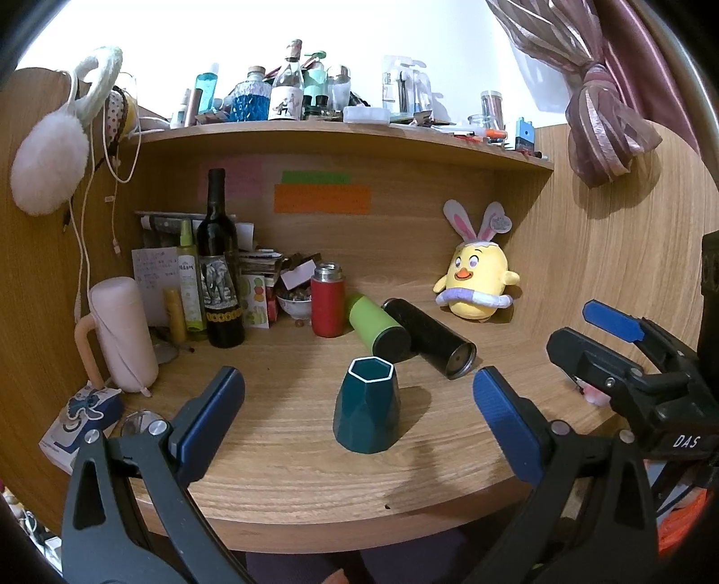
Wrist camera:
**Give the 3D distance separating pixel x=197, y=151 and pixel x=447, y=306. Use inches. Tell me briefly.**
distance from pixel x=197, y=151 to pixel x=447, y=306 is roughly 25.9 in

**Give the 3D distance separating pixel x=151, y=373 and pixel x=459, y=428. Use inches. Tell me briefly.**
distance from pixel x=151, y=373 to pixel x=459, y=428 is roughly 16.4 in

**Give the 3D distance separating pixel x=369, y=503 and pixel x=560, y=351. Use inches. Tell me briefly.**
distance from pixel x=369, y=503 to pixel x=560, y=351 is roughly 8.1 in

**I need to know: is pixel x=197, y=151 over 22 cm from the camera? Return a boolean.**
True

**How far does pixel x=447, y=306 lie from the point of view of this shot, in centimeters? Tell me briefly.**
Along the camera's viewing axis, pixel x=447, y=306 is 66.4 cm out.

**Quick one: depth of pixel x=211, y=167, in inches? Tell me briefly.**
From the lens, pixel x=211, y=167 is about 19.4 in away.

